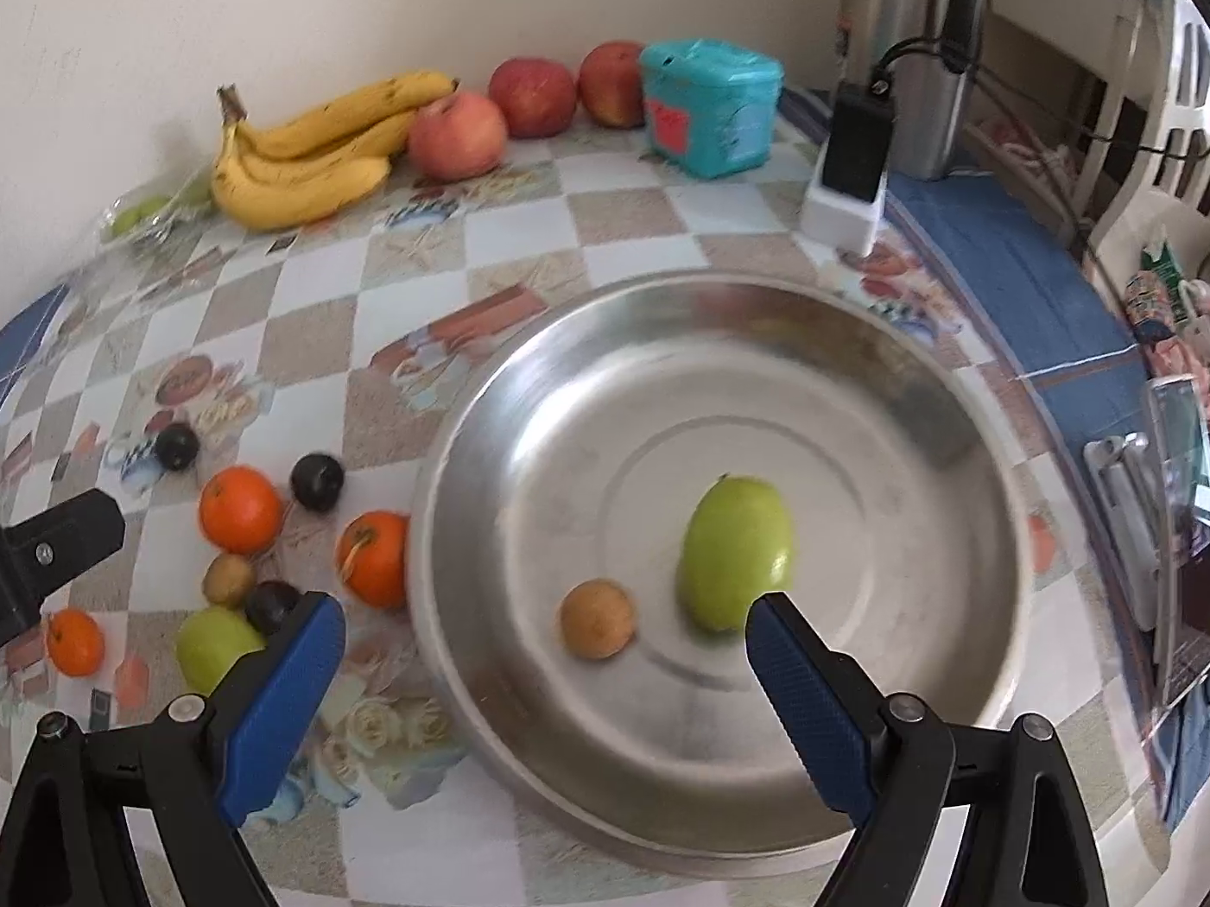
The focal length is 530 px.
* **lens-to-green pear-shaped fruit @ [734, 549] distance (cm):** 15
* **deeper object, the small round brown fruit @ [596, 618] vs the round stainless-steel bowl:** round stainless-steel bowl
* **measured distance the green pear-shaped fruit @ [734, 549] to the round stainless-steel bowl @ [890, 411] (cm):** 12
